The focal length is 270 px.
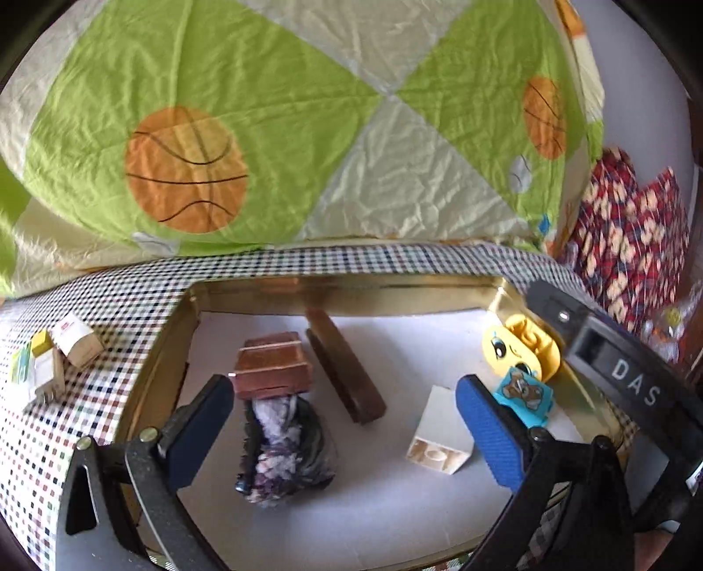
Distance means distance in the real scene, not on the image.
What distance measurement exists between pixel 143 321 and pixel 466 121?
1.519 ft

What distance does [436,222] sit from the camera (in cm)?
35.5

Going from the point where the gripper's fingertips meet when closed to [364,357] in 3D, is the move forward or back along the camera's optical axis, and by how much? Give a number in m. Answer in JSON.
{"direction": "forward", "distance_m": 0.071}

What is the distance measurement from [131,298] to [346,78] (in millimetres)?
359

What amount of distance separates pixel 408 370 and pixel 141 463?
0.178 m

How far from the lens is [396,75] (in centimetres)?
22.9

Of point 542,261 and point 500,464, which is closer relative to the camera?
point 500,464

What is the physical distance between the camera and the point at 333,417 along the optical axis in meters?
0.158

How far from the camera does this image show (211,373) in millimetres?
177

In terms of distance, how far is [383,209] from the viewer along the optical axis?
0.331 m

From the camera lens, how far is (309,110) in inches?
9.37

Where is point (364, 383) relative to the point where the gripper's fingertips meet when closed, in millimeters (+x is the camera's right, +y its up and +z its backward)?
(13, -15, -25)

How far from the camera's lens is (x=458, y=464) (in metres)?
0.114

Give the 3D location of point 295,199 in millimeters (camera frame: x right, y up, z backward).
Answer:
(-56, 117, -295)

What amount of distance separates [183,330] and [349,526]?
172 mm

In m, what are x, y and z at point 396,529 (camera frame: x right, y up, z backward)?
(0.027, -0.118, -0.099)

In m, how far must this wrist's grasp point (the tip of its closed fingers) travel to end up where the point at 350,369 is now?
0.033

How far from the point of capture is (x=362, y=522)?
10.3 cm

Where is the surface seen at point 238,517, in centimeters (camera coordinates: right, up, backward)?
(-5.5, -11.4, -9.9)

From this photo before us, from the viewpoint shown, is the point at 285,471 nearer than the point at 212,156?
Yes

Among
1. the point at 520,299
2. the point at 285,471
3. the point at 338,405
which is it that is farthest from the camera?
the point at 520,299

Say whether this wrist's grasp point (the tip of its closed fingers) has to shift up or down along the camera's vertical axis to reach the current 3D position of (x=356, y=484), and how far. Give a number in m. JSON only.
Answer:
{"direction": "down", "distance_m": 0.066}

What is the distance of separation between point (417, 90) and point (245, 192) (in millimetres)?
241

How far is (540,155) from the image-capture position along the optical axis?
315mm

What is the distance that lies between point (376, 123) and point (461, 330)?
0.245m

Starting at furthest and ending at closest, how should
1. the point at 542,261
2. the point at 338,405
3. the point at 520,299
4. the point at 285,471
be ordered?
1. the point at 542,261
2. the point at 520,299
3. the point at 338,405
4. the point at 285,471

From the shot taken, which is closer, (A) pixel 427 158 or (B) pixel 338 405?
(B) pixel 338 405
